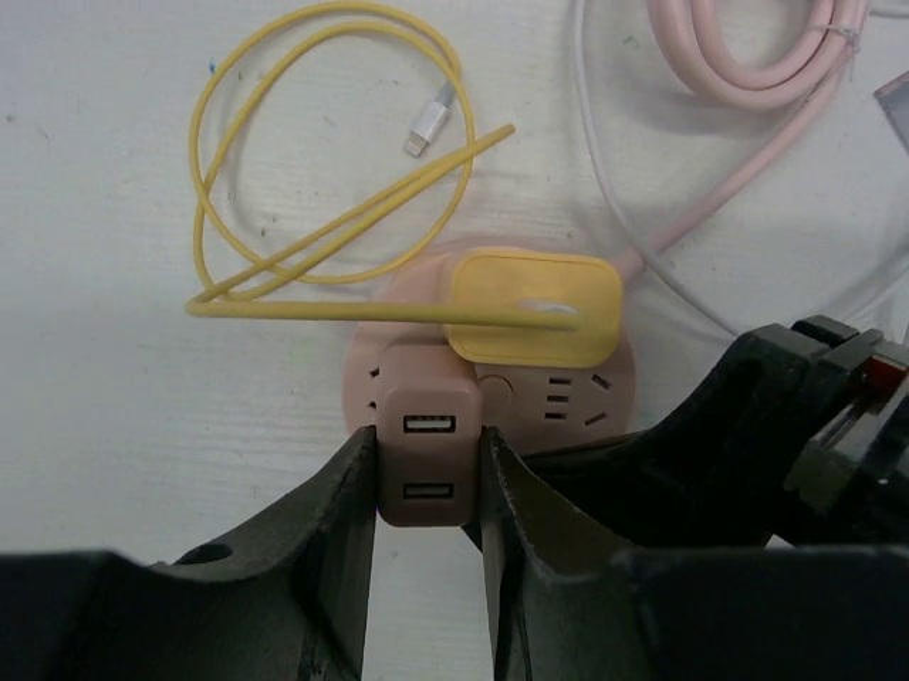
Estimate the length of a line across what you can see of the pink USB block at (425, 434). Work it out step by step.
Actual size ~ 2.4 cm
Endpoints: (378, 434), (479, 434)
Size in the image = 479 - 378 = 101 px
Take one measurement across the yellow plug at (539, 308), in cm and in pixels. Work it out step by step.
Actual size ~ 4.4 cm
Endpoints: (450, 303), (619, 313)
Size in the image = sqrt((619 - 450)**2 + (313 - 303)**2) = 169 px
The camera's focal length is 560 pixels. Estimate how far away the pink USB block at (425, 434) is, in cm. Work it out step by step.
Depth = focal length * actual size / size in the image = 560 * 2.4 / 101 = 13.3 cm
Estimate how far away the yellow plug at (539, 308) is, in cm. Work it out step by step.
Depth = focal length * actual size / size in the image = 560 * 4.4 / 169 = 14.6 cm
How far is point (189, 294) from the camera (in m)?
0.214
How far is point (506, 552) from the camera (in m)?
0.071
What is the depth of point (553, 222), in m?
0.216
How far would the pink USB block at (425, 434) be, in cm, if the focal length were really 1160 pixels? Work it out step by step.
Depth = focal length * actual size / size in the image = 1160 * 2.4 / 101 = 27.6 cm
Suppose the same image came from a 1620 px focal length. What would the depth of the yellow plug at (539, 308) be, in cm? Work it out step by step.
Depth = focal length * actual size / size in the image = 1620 * 4.4 / 169 = 42.2 cm
